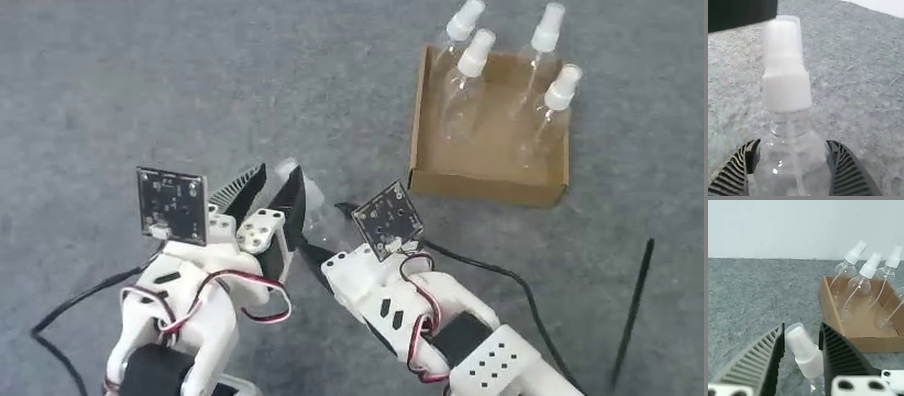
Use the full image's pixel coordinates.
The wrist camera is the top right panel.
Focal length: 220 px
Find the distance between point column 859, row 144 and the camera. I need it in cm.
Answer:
Maybe 21.7 centimetres.
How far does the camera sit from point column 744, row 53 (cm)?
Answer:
Roughly 31.2 centimetres from the viewpoint.
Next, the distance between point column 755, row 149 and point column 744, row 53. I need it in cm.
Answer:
About 22.2 centimetres apart.
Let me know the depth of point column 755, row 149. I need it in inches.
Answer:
Around 4.7 inches.
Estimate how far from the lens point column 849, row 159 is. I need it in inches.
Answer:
I'd say 4.1 inches.
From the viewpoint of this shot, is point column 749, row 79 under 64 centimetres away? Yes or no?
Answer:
yes
